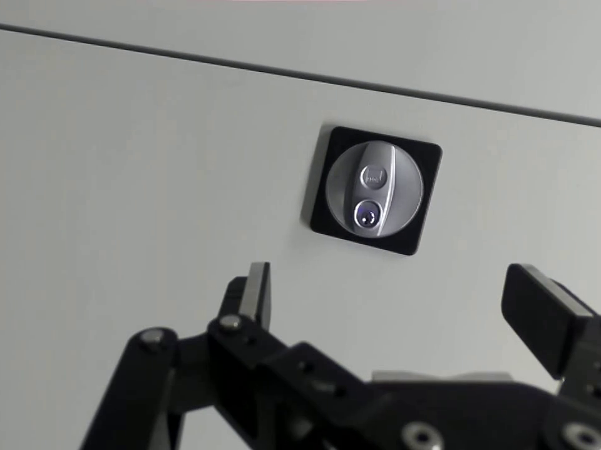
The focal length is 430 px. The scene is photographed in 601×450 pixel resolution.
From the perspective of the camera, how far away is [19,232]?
0.425 meters

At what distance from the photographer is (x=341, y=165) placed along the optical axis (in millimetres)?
337

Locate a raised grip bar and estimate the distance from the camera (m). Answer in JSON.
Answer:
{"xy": [371, 197], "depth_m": 0.321}

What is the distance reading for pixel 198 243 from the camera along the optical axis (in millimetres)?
375

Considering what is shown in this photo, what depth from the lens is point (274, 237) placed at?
359 millimetres

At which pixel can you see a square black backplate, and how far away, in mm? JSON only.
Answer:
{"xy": [427, 160], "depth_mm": 322}

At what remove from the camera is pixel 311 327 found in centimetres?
35.4

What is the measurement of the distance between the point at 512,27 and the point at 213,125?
24.5 centimetres

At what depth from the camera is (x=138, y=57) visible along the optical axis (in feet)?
1.284

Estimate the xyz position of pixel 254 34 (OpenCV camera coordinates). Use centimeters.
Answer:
(-3.9, -16.4, 36.6)

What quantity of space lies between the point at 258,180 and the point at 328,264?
0.300ft

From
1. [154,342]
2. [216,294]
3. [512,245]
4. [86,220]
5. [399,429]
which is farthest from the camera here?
[86,220]

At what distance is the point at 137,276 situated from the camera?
392 mm

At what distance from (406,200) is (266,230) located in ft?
0.384

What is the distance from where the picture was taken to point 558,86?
0.309 m

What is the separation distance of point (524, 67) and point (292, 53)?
179 millimetres

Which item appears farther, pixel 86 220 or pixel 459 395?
pixel 86 220

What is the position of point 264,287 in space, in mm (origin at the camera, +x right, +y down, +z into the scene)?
(-12, 20, 141)

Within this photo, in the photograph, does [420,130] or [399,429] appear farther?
[420,130]
